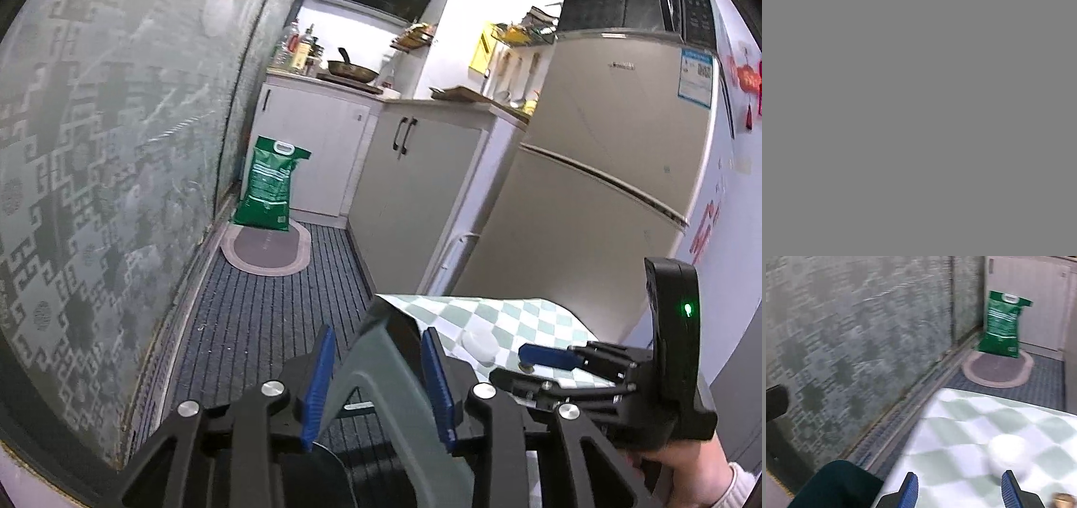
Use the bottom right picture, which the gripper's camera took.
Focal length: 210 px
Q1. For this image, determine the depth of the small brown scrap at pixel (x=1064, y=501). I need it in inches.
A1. 4.1 in

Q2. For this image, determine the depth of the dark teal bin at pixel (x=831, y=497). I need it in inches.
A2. 15.0 in

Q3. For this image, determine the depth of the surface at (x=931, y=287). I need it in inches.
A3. 30.6 in

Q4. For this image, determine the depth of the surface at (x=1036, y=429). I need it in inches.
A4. 6.5 in

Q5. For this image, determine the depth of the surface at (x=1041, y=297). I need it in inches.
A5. 41.9 in

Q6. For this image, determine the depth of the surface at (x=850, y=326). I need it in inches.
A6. 20.0 in

